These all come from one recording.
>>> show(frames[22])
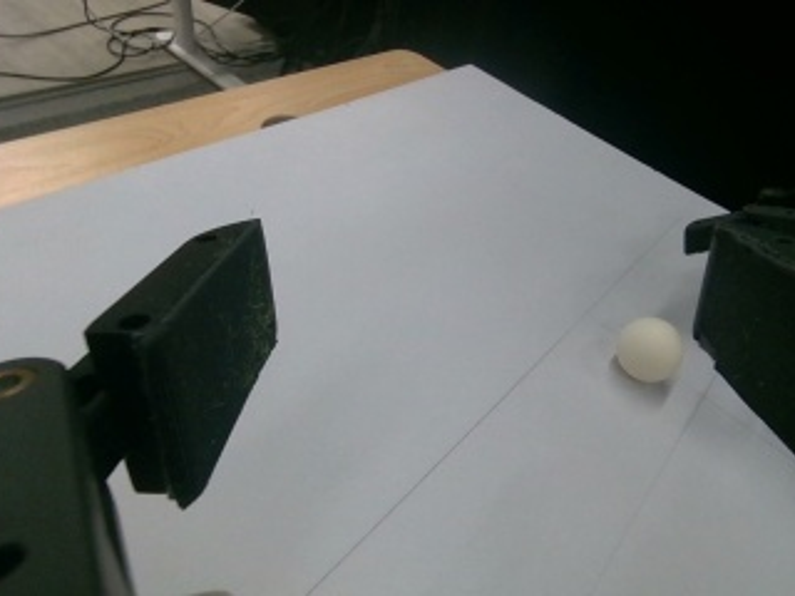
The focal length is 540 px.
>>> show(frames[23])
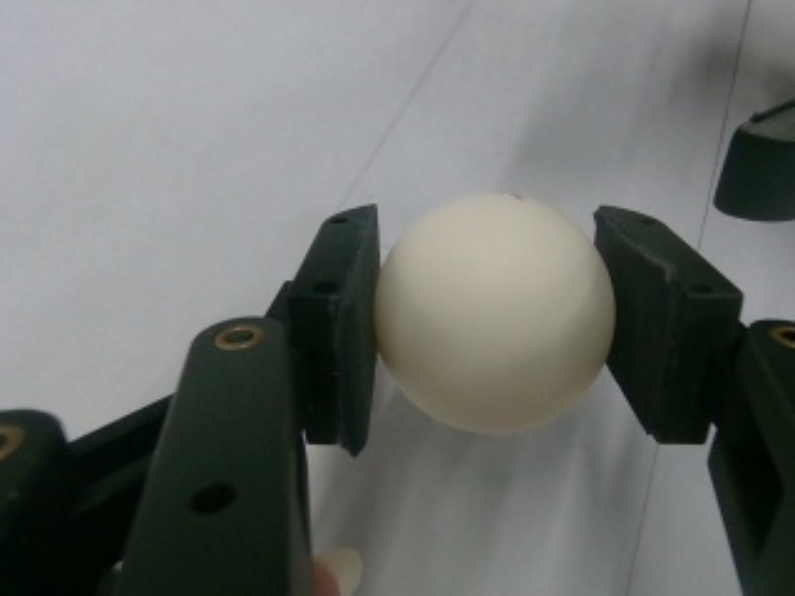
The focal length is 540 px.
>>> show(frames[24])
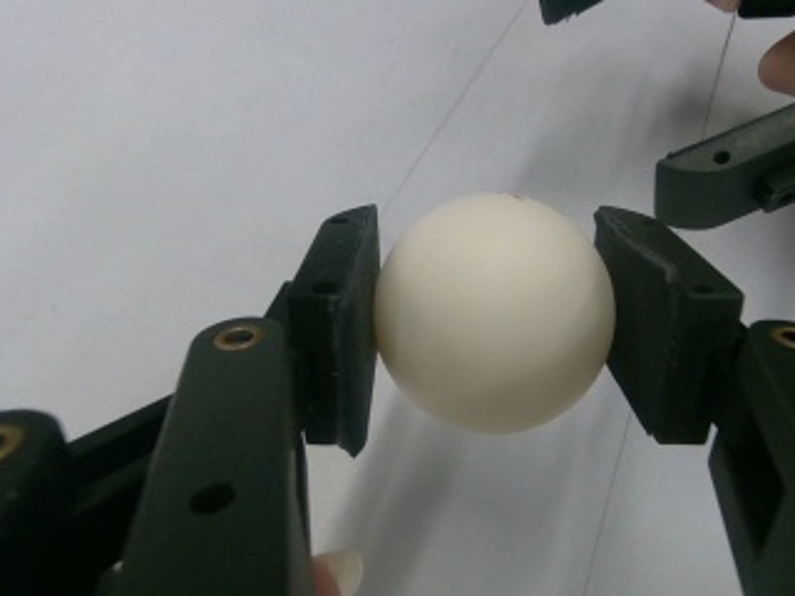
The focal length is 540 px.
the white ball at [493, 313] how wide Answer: 3.5 cm.
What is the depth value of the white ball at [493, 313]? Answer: 6.8 cm.
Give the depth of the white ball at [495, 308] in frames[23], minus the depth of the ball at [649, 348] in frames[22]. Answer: -25.4 cm.
